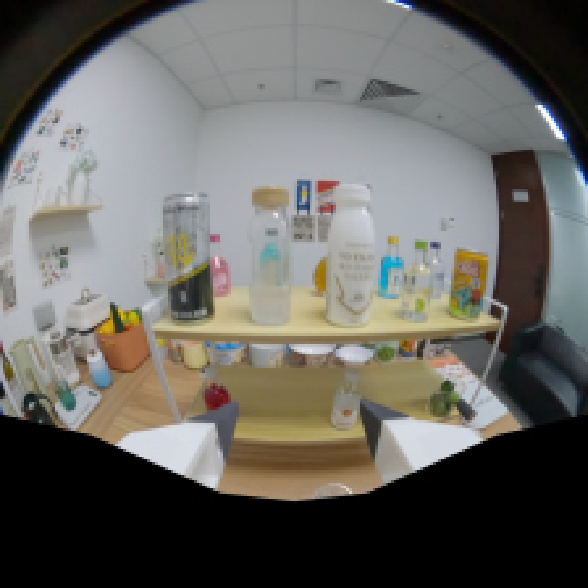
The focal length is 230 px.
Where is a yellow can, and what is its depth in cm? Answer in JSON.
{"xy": [468, 284], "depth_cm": 23.3}
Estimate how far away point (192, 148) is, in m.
1.655
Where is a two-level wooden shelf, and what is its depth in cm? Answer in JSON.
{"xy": [308, 324], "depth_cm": 25.1}
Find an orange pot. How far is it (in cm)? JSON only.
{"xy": [124, 345], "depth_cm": 57.9}
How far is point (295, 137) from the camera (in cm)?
175.5
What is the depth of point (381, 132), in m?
1.715
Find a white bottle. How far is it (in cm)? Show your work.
Pixel: (350, 255)
Opposite edges: (326, 255), (376, 255)
Size in the image = 376 - 326 = 50 px
True size ≈ 5.2 cm
Depth = focal length * true size / size in the image = 230 * 5.2 / 50 = 23.9 cm
